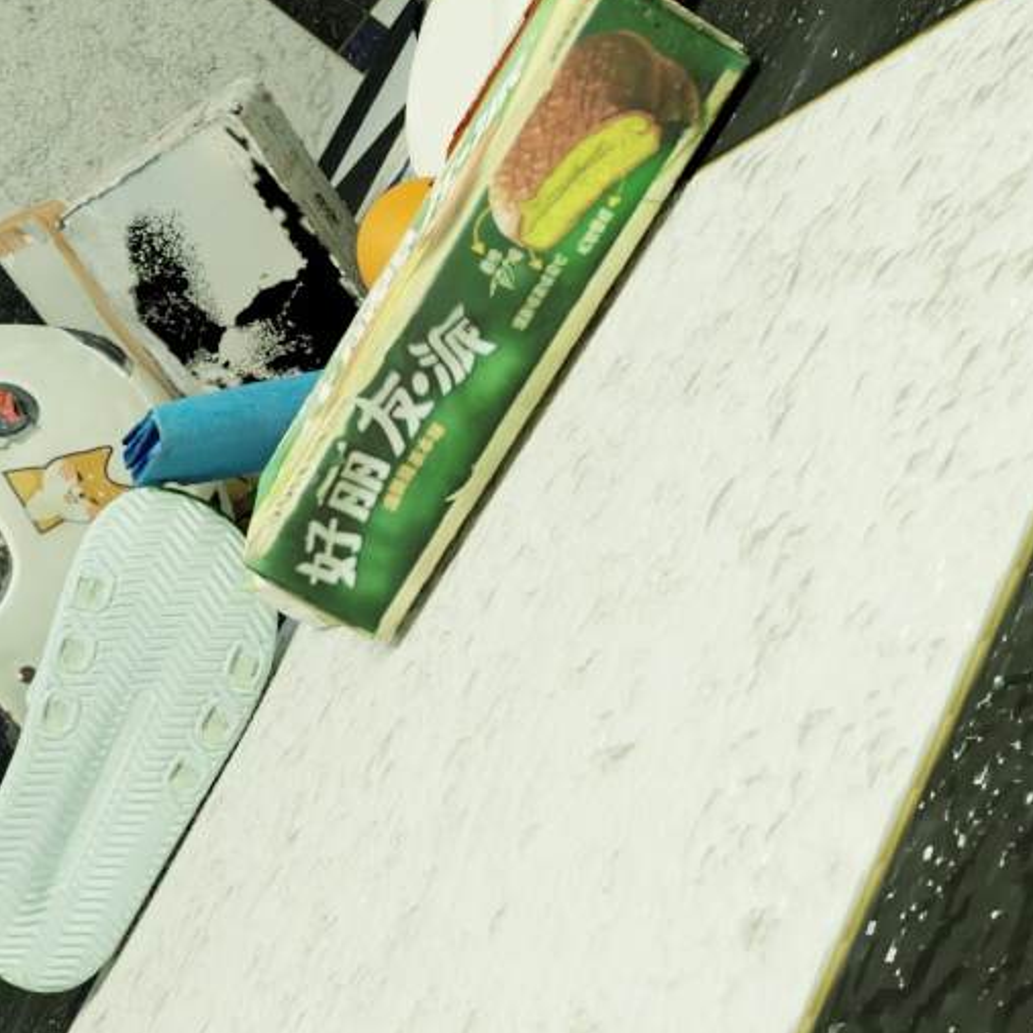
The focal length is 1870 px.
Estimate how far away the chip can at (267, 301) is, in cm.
127.6
